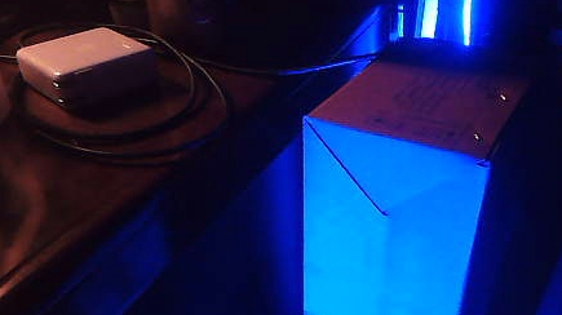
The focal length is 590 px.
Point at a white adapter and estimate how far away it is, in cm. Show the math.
Location: (83, 60)
Edge pixels: (28, 84), (153, 52)
Size in the image = sqrt((153 - 28)^2 + (84 - 52)^2) = 129 px
Real size ≈ 9.6 cm
Distance = focal length * real size / size in the image = 590 * 9.6 / 129 = 43.9 cm
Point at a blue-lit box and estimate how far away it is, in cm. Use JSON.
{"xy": [401, 266], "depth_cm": 37.8}
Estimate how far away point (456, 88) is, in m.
0.385
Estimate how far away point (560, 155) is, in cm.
194.8
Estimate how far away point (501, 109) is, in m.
0.361
